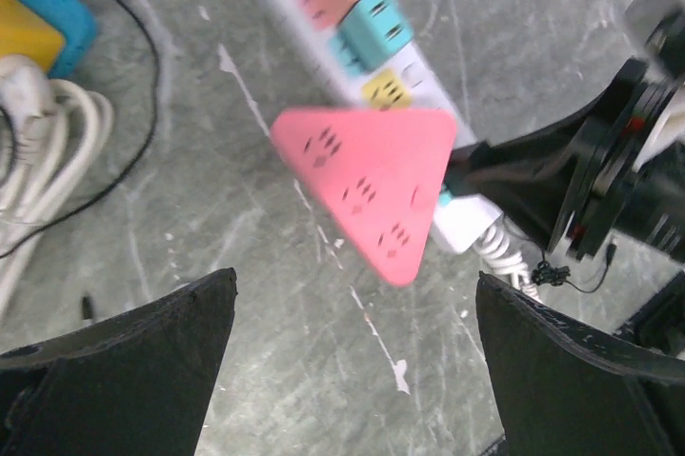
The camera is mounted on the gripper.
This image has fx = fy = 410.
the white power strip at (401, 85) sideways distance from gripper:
right: 0.028 m
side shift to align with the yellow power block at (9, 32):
left: 0.185 m
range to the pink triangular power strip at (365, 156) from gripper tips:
0.157 m
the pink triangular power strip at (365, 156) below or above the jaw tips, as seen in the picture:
above
